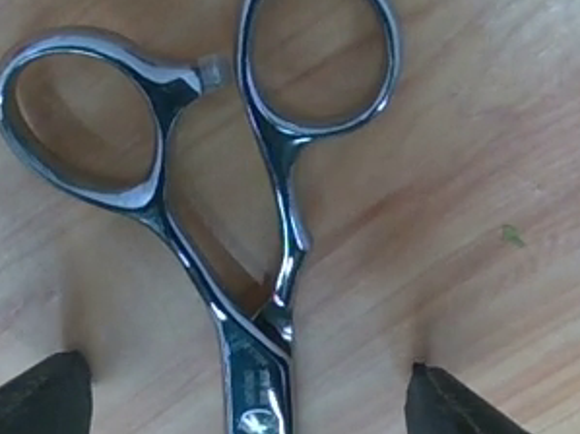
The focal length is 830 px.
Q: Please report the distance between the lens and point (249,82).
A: 120 mm
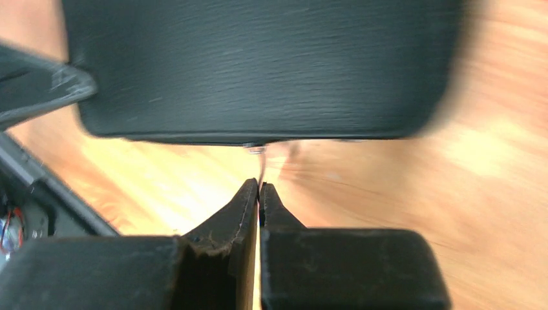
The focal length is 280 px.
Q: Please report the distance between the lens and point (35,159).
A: 319 mm
